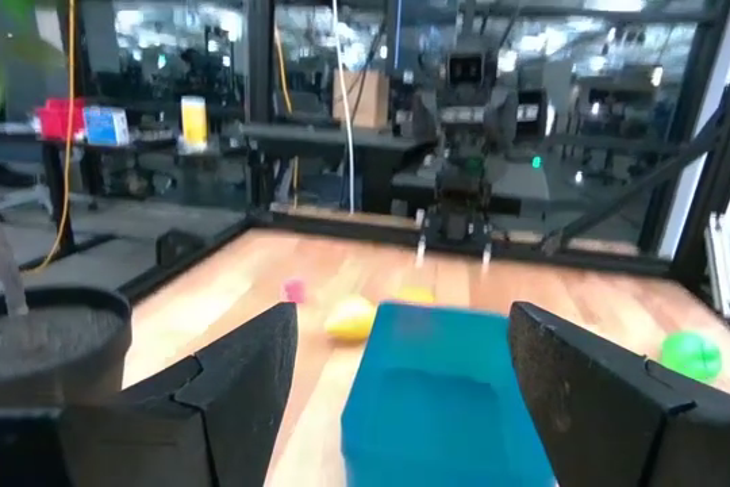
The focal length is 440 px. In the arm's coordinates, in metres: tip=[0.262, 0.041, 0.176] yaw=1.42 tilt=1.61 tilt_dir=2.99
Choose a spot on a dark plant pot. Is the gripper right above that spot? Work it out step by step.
Dark plant pot: pixel (81, 380)
Spot straight below the gripper: below the picture
Error right in the picture ≈ -0.166 m
Error up in the picture ≈ 0.118 m
Picture right, in the arm's axes = (cos(yaw), sin(yaw)) = (cos(1.42), sin(1.42)) = (0.150, 0.989)
Picture up, in the arm's axes = (-sin(yaw), cos(yaw)) = (-0.989, 0.150)
Move = error right × picture right + error up × picture up = -0.166 × (0.150, 0.989) + 0.118 × (-0.989, 0.150) = (-0.142, -0.146) m
Target = tip + move = (0.262, 0.041) + (-0.142, -0.146) = (0.120, -0.105) m
Distance to move = √((-0.142)² + (-0.146)²) = 0.204 m
Lined up (within 0.02 m)? 0.204 ≥ 0.02, so no
